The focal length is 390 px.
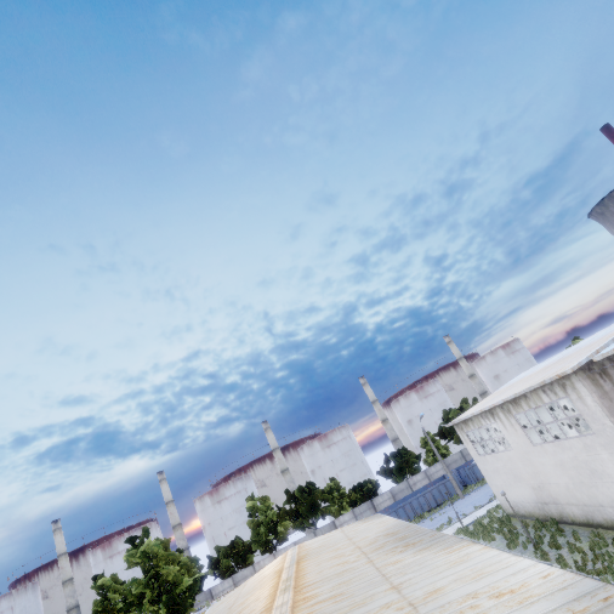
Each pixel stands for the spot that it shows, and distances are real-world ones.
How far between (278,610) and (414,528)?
7761mm

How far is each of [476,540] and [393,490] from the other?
25701 mm

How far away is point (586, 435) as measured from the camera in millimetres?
18811

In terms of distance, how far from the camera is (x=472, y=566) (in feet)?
33.1

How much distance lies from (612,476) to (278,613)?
1686 cm

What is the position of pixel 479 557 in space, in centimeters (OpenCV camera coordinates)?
(488, 709, 1052)

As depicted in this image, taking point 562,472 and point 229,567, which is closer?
point 562,472

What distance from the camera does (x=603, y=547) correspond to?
59.9 feet

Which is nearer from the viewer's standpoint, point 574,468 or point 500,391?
point 574,468

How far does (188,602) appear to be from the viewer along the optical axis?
26.5 metres

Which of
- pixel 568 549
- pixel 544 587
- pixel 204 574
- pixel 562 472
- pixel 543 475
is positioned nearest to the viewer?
pixel 544 587

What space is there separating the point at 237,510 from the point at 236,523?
7.92 ft

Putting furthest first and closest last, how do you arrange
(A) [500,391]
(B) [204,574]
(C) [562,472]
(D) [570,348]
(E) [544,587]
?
(B) [204,574], (A) [500,391], (D) [570,348], (C) [562,472], (E) [544,587]

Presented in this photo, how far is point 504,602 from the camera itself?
744cm

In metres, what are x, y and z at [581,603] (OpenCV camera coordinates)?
(4.75, 5.14, 6.37)

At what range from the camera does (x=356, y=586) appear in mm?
12161

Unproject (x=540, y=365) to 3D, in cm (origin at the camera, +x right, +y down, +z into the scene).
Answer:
(1800, 465, 2921)

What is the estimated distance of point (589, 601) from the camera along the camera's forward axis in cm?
636

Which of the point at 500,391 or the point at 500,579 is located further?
the point at 500,391

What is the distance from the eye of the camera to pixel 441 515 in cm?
4104

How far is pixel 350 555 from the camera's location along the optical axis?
1724cm

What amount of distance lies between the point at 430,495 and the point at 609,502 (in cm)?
3028

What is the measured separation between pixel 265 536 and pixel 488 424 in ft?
125
